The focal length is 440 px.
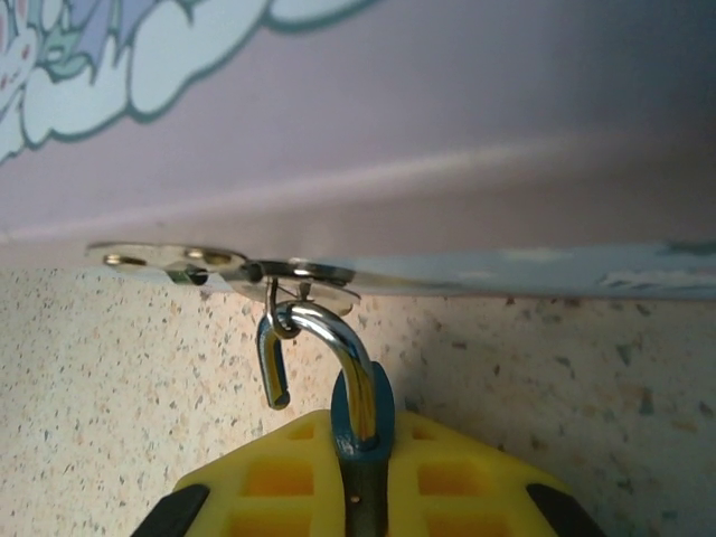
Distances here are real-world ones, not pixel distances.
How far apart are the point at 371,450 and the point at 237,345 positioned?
72mm

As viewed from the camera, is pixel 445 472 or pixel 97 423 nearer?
pixel 445 472

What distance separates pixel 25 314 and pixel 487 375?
0.24 metres

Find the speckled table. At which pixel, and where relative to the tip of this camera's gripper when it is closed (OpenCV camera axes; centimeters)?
(582, 392), offset (4.0, -1.3, -1.3)

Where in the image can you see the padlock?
(356, 386)

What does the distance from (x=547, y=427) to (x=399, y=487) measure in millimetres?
36

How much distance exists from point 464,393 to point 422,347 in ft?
0.04

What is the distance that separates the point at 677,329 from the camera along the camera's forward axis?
7.4 cm

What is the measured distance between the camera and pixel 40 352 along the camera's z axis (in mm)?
205

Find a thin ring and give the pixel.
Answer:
(281,327)

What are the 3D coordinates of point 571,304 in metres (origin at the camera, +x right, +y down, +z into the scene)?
(0.040, 0.006, 0.083)

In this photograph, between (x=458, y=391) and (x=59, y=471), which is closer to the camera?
(x=458, y=391)

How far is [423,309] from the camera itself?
0.10 meters

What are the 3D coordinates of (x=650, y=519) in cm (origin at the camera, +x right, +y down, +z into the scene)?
(4.8, 4.1, 7.1)

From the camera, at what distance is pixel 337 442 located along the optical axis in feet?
0.25

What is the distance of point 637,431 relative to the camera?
74 mm

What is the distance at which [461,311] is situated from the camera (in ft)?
0.31

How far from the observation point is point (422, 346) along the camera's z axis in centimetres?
9.9

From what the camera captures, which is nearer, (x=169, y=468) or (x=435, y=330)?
(x=435, y=330)

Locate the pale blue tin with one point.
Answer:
[449,111]

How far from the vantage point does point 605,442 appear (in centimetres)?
7.7
